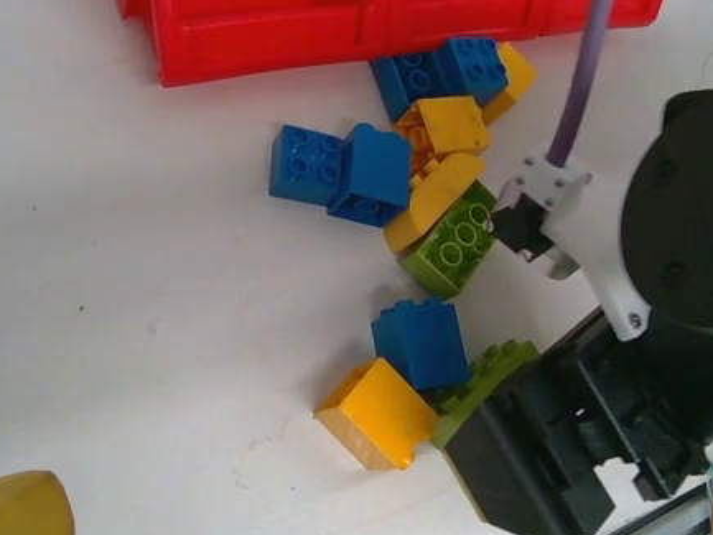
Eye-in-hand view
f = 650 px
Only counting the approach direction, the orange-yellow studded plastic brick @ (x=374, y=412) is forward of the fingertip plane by 15.7 centimeters.
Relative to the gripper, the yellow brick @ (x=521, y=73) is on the right.
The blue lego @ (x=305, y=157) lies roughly 24.3 centimeters from the fingertips.
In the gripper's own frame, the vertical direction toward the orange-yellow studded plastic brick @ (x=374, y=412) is down.
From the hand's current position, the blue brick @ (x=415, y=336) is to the right.
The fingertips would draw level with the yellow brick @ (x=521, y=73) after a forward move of 33.0 centimeters.
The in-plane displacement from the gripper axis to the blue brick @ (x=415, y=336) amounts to 1.3 centimeters right and 9.1 centimeters down.
